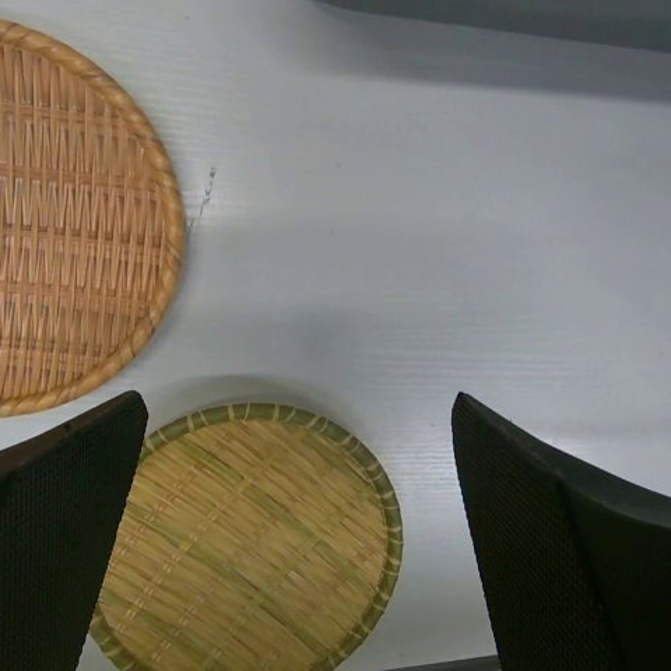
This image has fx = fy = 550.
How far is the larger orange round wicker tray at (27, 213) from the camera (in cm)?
24.8
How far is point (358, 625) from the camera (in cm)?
32.0
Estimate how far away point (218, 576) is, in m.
0.309
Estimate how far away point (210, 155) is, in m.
0.280
